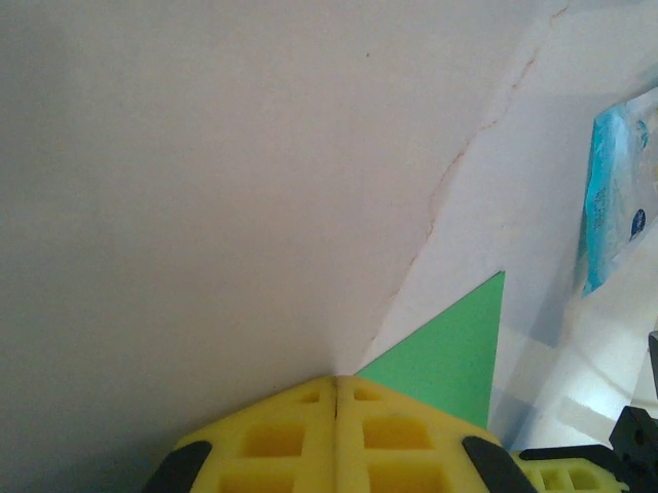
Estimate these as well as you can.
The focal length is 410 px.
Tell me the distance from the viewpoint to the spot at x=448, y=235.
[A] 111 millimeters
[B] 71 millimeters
A
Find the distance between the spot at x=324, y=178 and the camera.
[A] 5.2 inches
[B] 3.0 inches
B
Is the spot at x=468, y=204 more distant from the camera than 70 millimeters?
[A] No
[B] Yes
B
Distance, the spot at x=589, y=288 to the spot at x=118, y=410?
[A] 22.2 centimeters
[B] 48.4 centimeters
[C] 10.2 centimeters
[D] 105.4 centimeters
A
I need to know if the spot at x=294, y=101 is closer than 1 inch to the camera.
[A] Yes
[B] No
B
